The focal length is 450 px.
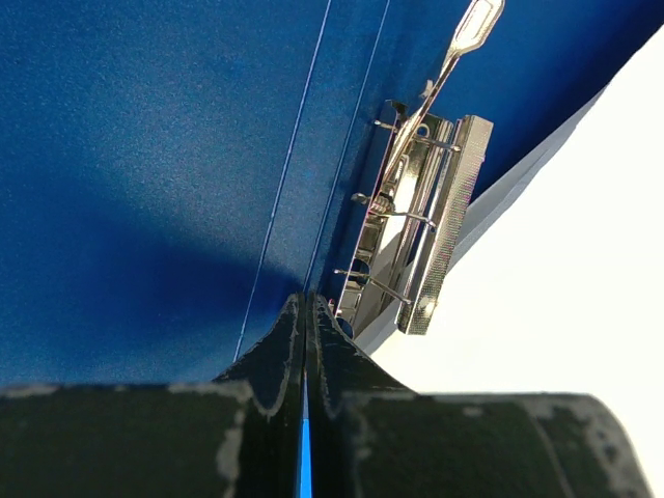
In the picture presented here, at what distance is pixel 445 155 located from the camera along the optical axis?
5.55 inches

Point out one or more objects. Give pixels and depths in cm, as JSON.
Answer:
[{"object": "folder", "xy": [125, 156], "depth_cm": 11.8}]

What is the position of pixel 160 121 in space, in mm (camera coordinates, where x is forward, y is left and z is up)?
(119, 47, 34)

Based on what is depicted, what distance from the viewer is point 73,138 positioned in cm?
11.2

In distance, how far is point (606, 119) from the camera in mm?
183

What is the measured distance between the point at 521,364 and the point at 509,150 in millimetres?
98

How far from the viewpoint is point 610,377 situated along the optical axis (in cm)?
23.4

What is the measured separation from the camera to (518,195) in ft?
0.58

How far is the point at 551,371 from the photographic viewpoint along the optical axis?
0.22m

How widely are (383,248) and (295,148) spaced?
0.04 m

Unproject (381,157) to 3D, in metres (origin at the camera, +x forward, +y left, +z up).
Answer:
(0.144, -0.015, 0.029)

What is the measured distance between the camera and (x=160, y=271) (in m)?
0.13

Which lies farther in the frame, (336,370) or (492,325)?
(492,325)

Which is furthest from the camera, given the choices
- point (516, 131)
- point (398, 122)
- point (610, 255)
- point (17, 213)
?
point (610, 255)

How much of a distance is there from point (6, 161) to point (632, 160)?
0.747 feet

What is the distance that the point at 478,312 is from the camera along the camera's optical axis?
186mm

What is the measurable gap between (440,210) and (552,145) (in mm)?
71

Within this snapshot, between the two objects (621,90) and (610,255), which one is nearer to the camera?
(621,90)
